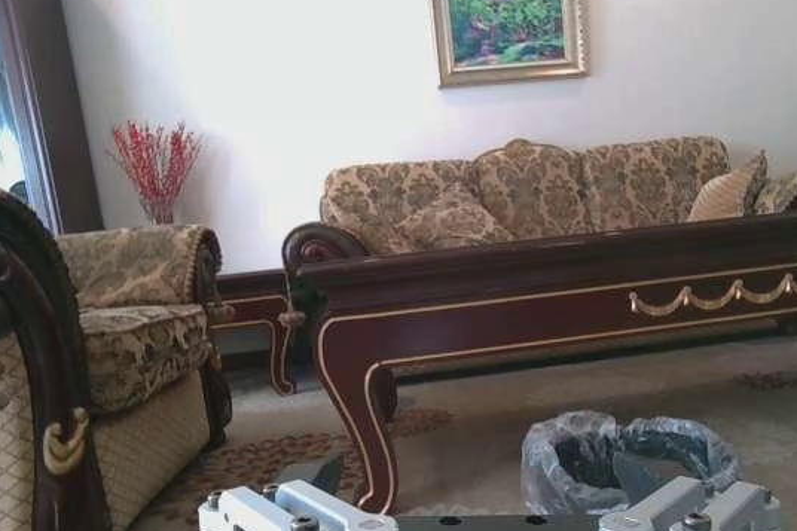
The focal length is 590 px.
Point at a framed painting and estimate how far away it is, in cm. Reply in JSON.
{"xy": [509, 21], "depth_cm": 307.7}
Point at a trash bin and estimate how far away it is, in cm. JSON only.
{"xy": [588, 464], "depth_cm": 74.4}
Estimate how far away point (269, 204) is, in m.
3.076
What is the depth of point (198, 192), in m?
3.030
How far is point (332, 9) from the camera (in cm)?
298.7
